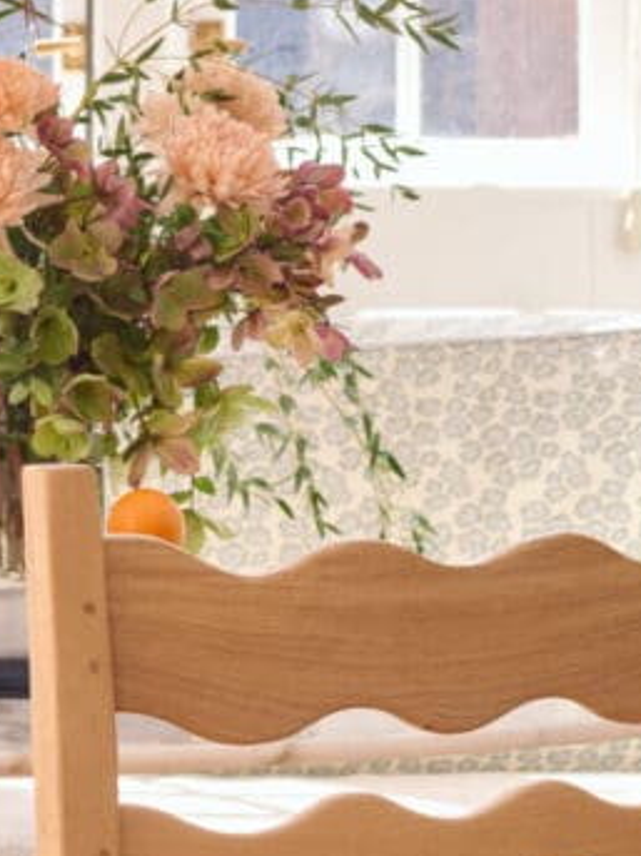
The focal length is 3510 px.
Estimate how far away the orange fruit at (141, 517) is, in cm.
243.8
